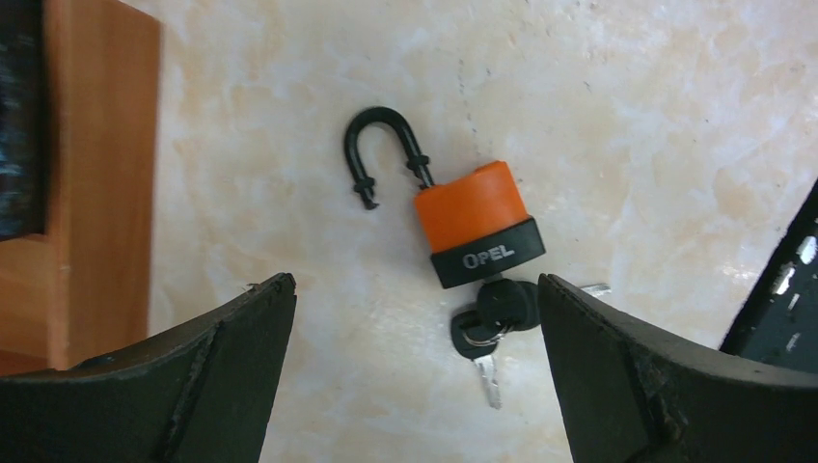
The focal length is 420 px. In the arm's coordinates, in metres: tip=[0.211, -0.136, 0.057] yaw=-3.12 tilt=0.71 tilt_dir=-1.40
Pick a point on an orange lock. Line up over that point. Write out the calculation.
Orange lock: pixel (478, 224)
Spot straight below the gripper: (429, 256)
Error right in the image ≈ 0.022 m
Error up in the image ≈ 0.019 m
Image right, in the arm's axes = (cos(yaw), sin(yaw)) = (cos(-3.12), sin(-3.12)) = (-1.000, -0.022)
Image up, in the arm's axes = (-sin(yaw), cos(yaw)) = (0.022, -1.000)
Move = error right × image right + error up × image up = 0.022 × (-1.000, -0.022) + 0.019 × (0.022, -1.000) = (-0.022, -0.019) m
Goal = tip + move = (0.211, -0.136) + (-0.022, -0.019) = (0.189, -0.155) m
Distance to move = √((-0.022)² + (-0.019)²) = 0.029 m
Lined up before moving (within 0.02 m)? 0.029 ≥ 0.02, so no
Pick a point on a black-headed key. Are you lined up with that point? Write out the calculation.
Black-headed key: pixel (470, 332)
Spot straight below the gripper: (429, 256)
Error right in the image ≈ 0.019 m
Error up in the image ≈ -0.033 m
Image right, in the arm's axes = (cos(yaw), sin(yaw)) = (cos(-3.12), sin(-3.12)) = (-1.000, -0.022)
Image up, in the arm's axes = (-sin(yaw), cos(yaw)) = (0.022, -1.000)
Move = error right × image right + error up × image up = 0.019 × (-1.000, -0.022) + (-0.033) × (0.022, -1.000) = (-0.020, 0.033) m
Goal = tip + move = (0.211, -0.136) + (-0.020, 0.033) = (0.191, -0.103) m
Distance to move = √((-0.020)² + 0.033²) = 0.039 m
Lined up (within 0.02 m)? 0.039 ≥ 0.02, so no
